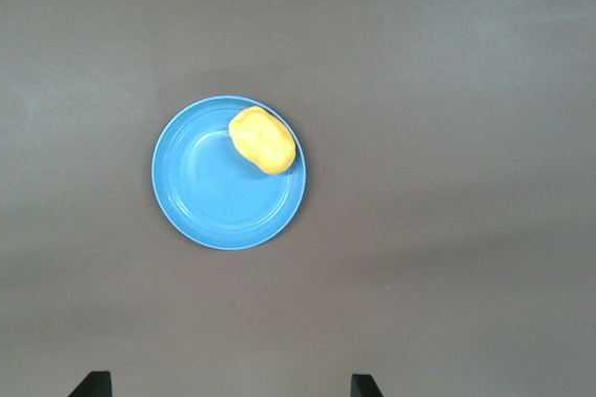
the lumpy yellow potato overall length: 3.4 inches
the light-blue plate - width: 8.0 inches
the light-blue plate depth estimate: 21.8 inches
